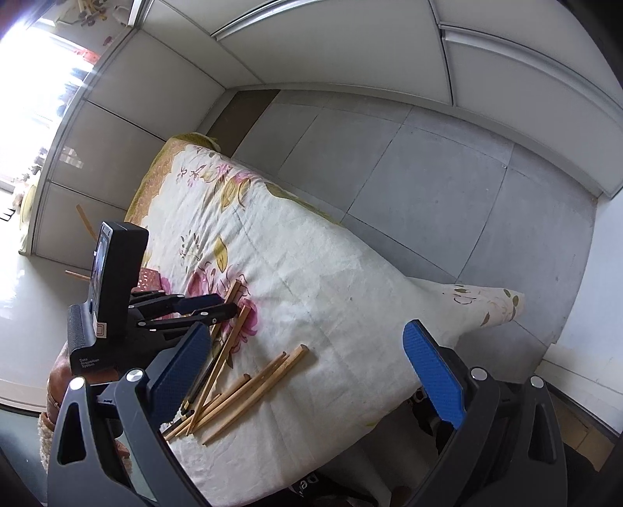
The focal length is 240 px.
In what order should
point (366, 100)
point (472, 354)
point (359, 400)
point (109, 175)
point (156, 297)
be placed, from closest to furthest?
point (359, 400)
point (156, 297)
point (472, 354)
point (366, 100)
point (109, 175)

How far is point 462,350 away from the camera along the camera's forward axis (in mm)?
376

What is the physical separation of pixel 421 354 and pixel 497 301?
13.6 cm

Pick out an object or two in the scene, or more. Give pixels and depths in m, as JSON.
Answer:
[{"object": "cloth", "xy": [331, 273], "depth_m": 0.198}]

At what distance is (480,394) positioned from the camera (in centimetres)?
5.1

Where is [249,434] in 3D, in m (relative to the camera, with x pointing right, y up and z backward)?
(-0.064, -0.195, -0.207)

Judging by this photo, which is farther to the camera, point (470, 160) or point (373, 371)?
point (470, 160)

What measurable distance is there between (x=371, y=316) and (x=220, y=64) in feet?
3.669

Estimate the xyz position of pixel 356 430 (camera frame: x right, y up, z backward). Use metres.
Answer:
(0.040, -0.142, -0.158)

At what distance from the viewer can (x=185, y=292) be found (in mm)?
321

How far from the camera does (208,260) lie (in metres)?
0.300

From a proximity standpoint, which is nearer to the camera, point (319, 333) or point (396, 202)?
point (319, 333)

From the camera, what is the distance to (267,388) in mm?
205

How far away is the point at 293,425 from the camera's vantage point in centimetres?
18.4

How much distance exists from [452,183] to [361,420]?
1.639 feet

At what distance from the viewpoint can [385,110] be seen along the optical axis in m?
0.574

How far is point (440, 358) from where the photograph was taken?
0.075 metres

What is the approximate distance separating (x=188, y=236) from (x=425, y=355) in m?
0.365
